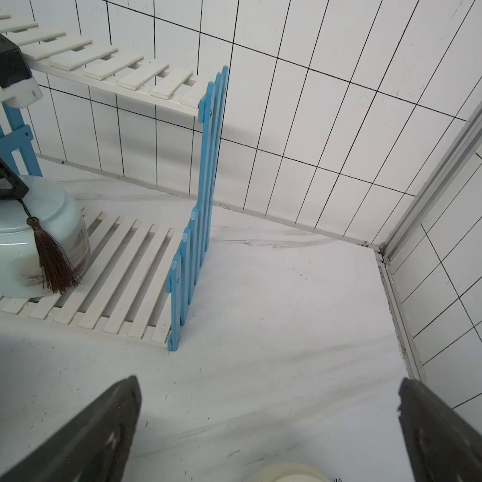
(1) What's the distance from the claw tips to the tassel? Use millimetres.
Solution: 355 mm.
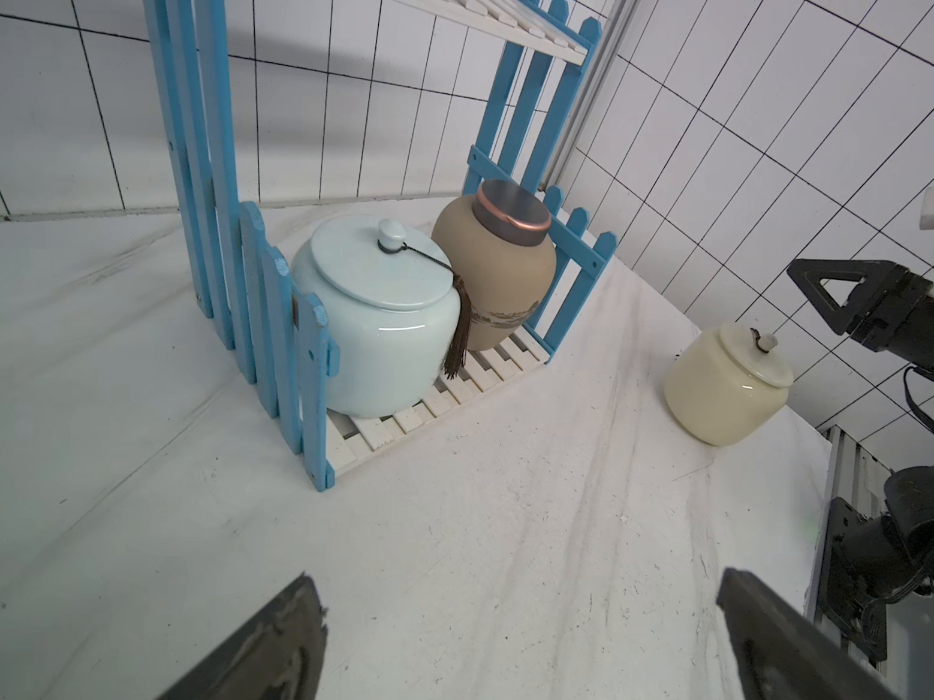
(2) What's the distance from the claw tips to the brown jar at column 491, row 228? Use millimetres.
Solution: 293 mm.
